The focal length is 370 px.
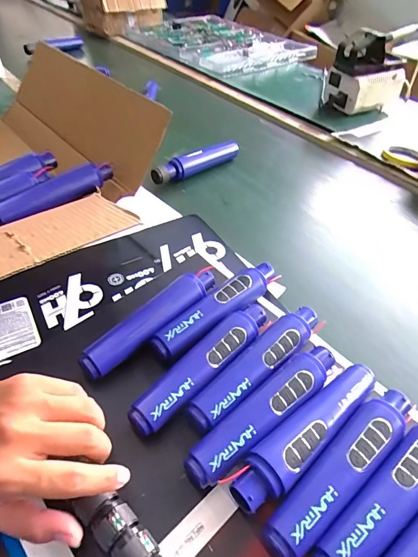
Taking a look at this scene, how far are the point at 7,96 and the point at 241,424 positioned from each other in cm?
105.6

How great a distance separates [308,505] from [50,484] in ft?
0.598

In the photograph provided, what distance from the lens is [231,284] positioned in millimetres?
422

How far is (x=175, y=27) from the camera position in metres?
1.352

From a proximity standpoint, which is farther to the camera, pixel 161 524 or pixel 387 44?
pixel 387 44

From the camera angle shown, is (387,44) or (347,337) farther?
(387,44)

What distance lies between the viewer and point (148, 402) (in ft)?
1.073

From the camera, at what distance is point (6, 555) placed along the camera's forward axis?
0.269 m

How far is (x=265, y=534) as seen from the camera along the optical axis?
0.890 ft

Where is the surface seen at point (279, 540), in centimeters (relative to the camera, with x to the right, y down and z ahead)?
(5.1, 18.8, 26.8)

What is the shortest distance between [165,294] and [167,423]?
0.454 ft

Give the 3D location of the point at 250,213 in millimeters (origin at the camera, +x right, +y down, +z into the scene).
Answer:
(71, -110, 631)

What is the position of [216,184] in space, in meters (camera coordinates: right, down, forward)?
(0.012, -0.167, 0.662)

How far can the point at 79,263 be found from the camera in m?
0.498

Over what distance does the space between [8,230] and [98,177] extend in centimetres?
16.3

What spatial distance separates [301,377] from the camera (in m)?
0.346

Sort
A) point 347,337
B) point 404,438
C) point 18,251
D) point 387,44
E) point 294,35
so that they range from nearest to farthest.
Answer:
point 404,438, point 18,251, point 347,337, point 387,44, point 294,35

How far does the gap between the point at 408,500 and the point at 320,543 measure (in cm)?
7.6

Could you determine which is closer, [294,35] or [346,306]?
[346,306]

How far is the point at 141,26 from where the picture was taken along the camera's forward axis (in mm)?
1377

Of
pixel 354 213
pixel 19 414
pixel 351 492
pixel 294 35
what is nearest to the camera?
pixel 19 414

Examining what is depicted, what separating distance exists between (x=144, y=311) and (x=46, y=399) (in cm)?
14.6

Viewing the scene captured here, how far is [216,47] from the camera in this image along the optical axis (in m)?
1.256
